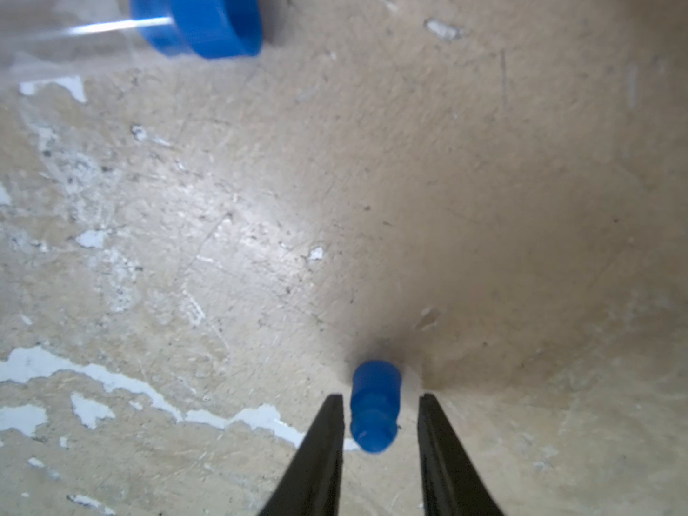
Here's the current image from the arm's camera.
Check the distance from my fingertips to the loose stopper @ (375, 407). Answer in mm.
About 7 millimeters straight-line.
